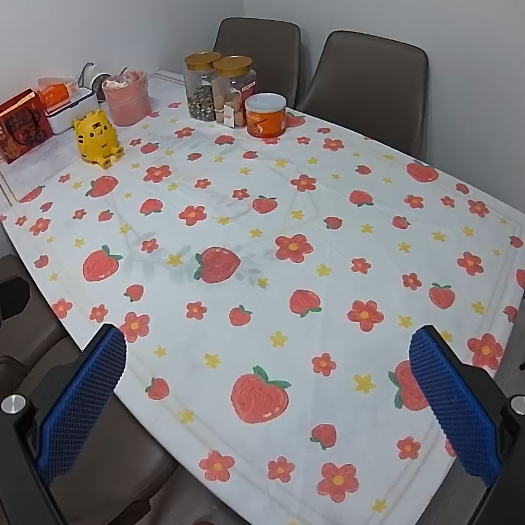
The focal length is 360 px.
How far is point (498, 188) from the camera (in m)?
1.172
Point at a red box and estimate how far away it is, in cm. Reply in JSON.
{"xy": [19, 125], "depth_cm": 86.1}
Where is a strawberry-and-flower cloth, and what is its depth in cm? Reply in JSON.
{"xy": [269, 279], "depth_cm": 59.0}
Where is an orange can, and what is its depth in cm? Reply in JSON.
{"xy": [266, 109], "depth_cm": 83.4}
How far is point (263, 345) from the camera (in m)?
0.508
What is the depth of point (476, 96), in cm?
103.3
